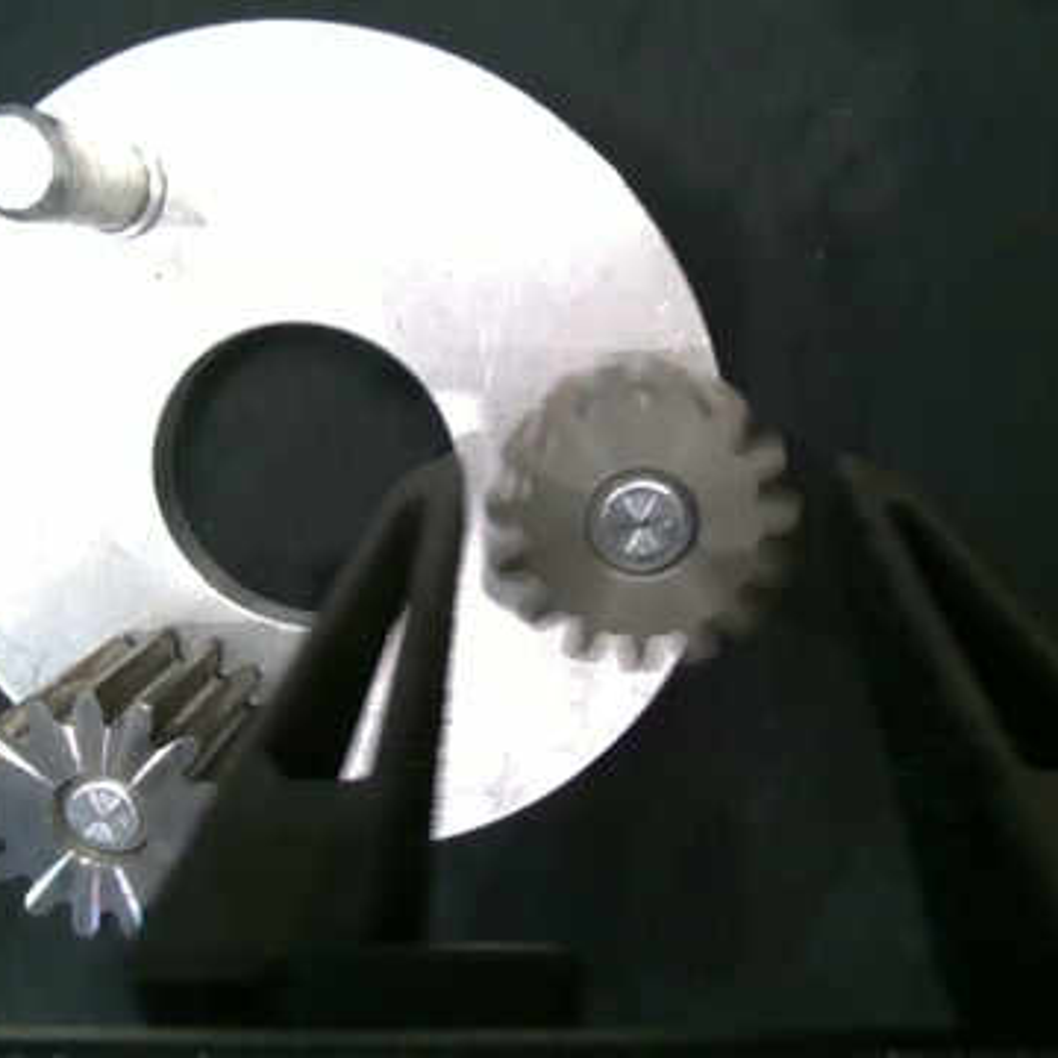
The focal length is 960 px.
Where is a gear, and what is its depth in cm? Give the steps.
Pixel: (642, 504)
Edge pixels: (505, 476), (784, 549)
Size in pixels = sqrt((784 - 505)^2 + (549 - 476)^2) = 288 px
Real size ≈ 3.7 cm
Depth = focal length * real size / size in pixels = 960 * 3.7 / 288 = 12.3 cm
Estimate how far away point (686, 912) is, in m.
0.182
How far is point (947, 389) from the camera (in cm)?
15.3
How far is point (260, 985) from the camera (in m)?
0.063
